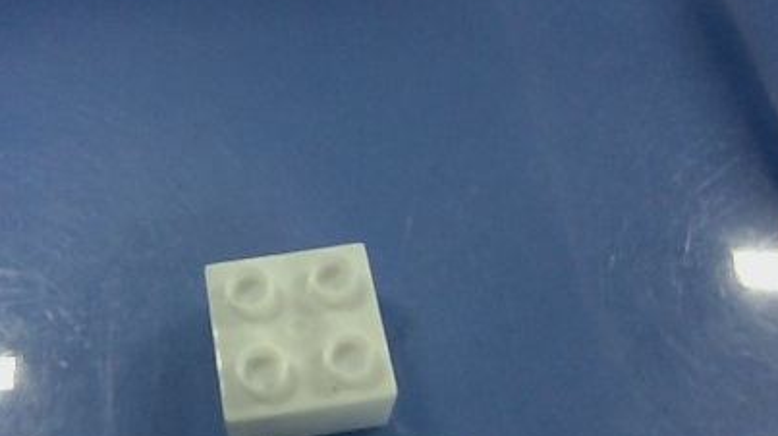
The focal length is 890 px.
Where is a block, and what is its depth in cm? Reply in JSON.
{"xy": [302, 357], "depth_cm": 16.5}
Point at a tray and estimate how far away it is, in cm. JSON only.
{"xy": [55, 49], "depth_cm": 21.9}
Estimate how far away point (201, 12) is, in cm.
22.6
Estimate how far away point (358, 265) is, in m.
0.172
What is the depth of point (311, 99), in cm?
21.4
